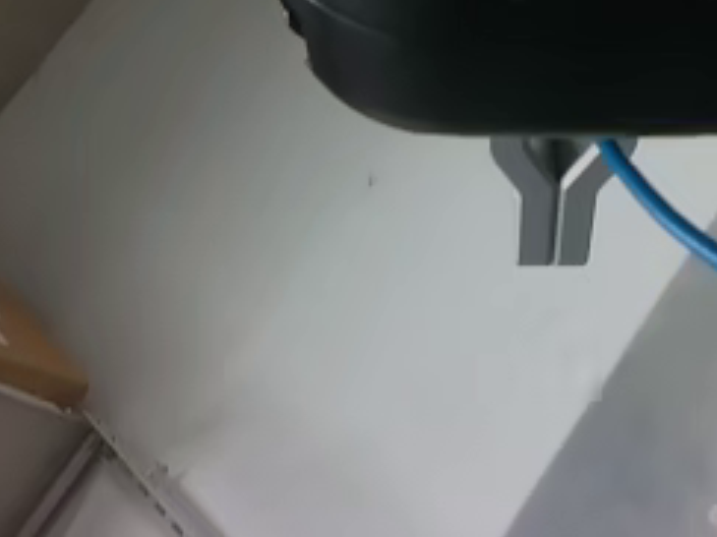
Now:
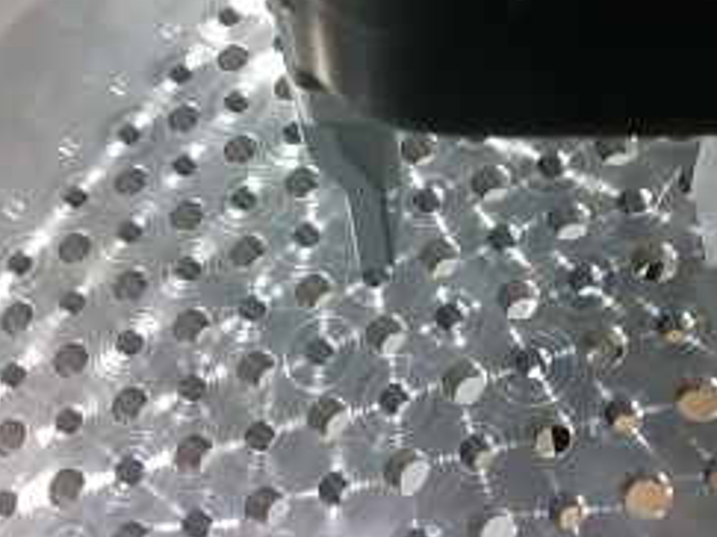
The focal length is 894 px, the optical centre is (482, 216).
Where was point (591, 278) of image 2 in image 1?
out of view
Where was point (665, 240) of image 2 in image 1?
out of view
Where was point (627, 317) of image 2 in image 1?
out of view
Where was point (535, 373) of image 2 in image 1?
out of view
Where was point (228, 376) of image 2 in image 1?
out of view
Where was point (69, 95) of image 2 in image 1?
[704, 458]
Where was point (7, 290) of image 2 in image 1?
out of view
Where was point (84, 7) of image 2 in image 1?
[692, 354]
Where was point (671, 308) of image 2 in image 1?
out of view
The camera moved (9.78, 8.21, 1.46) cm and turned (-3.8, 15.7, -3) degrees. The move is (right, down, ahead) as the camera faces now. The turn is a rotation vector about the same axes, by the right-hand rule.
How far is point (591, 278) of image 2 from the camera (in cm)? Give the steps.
In image 1: out of view, so can't triangulate
Depth by eye ≈ 18.3 cm
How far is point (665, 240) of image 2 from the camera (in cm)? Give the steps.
In image 1: out of view, so can't triangulate
Depth by eye ≈ 18.2 cm
